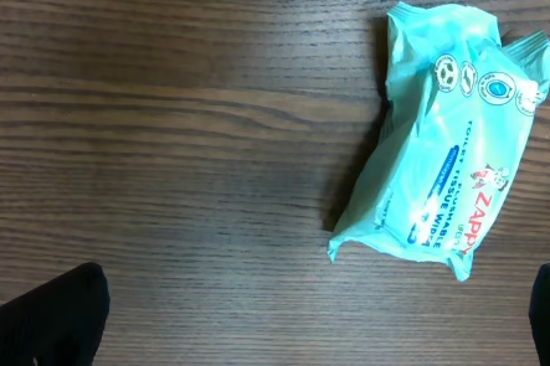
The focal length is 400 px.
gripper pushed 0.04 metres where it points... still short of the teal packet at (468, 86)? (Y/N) Y
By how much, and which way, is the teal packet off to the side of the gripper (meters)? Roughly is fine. 0.06 metres to the right
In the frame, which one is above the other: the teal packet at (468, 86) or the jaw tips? the teal packet at (468, 86)
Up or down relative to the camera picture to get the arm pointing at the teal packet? up
